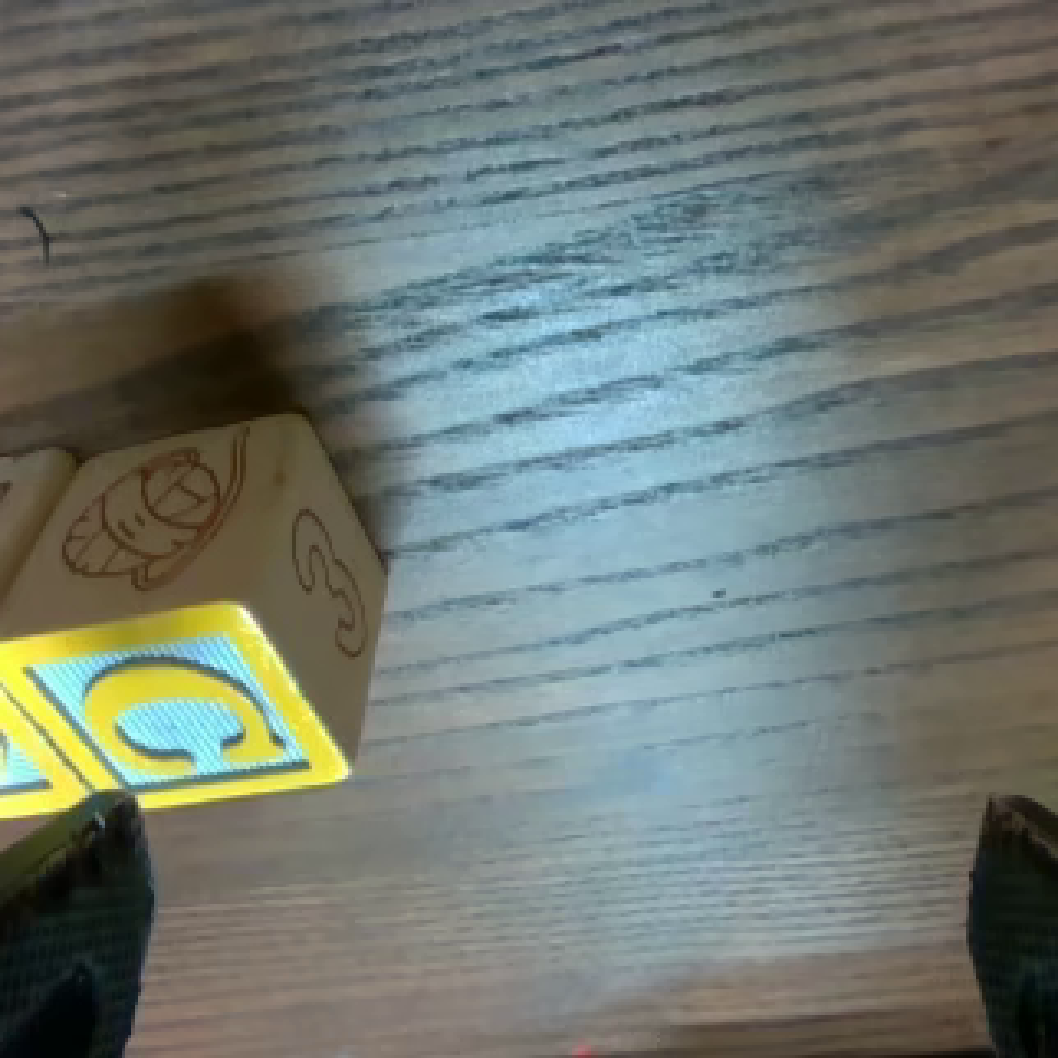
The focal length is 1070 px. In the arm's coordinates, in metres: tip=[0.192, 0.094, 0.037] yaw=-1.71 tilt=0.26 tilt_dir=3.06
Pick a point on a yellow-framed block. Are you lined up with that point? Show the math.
Yellow-framed block: at (159, 694)
Spot straight below the gripper: (552, 505)
Offset right in the picture ≈ -0.040 m
Offset up in the picture ≈ 0.000 m
Picture right, in the arm's axes = (cos(yaw), sin(yaw)) = (cos(-1.71), sin(-1.71)) = (-0.139, -0.990)
Picture up, in the arm's axes = (-sin(yaw), cos(yaw)) = (0.990, -0.139)
Move = offset right · picture right + offset up · picture up = -0.040 · (-0.139, -0.990) + 0.000 · (0.990, -0.139) = (0.006, 0.040) m
Target = tip + move = (0.192, 0.094) + (0.006, 0.040) = (0.198, 0.134) m
Length of the move = √(0.006² + 0.040²) = 0.040 m
Lined up (within 0.02 m)? 0.040 ≥ 0.02, so no
